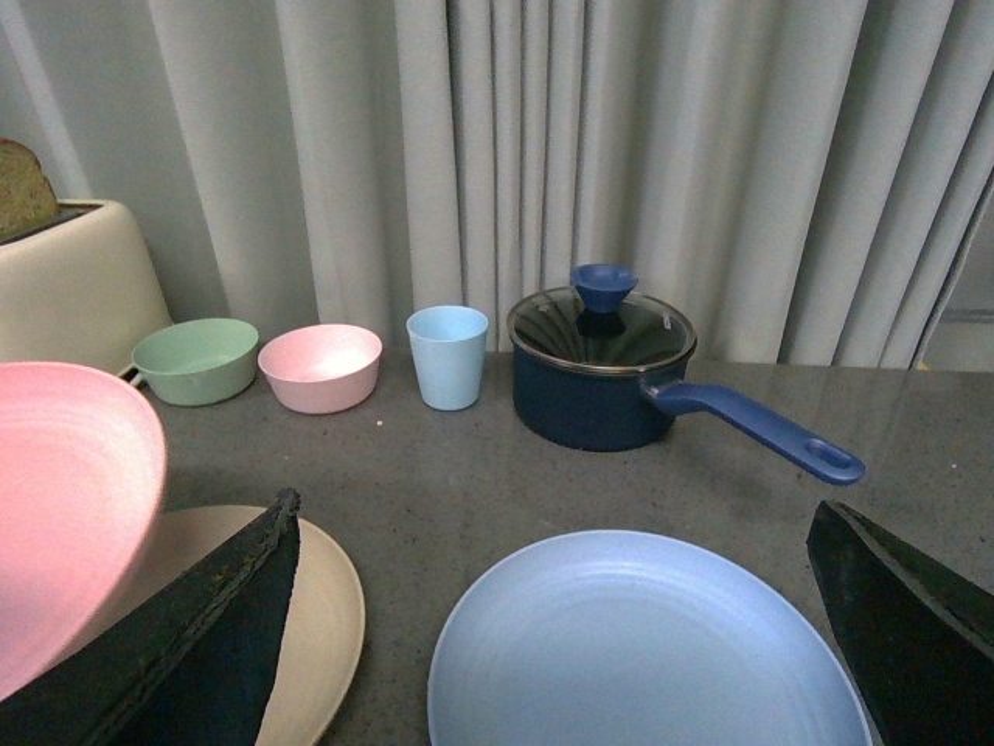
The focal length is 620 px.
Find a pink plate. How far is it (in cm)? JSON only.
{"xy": [81, 435], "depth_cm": 35.1}
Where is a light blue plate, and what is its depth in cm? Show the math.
Pixel: (618, 637)
Endpoints: (440, 638), (820, 638)
Size in pixels = 820 − 440 = 380 px
Actual size ≈ 22.0 cm
Distance = focal length × actual size / size in pixels = 620 × 22.0 / 380 = 35.9 cm
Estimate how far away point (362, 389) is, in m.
0.624
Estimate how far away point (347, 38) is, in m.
0.563
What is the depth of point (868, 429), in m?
0.597
